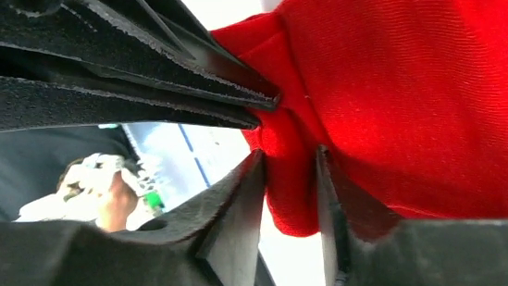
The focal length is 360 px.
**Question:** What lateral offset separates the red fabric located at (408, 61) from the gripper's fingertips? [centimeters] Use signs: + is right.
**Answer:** 3

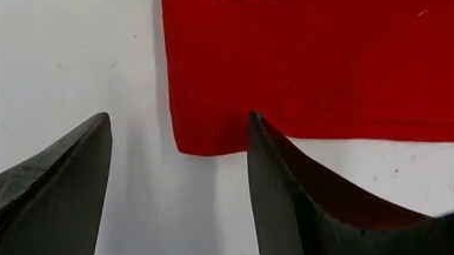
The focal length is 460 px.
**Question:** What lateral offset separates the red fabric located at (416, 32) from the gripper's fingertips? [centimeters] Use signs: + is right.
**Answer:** 9

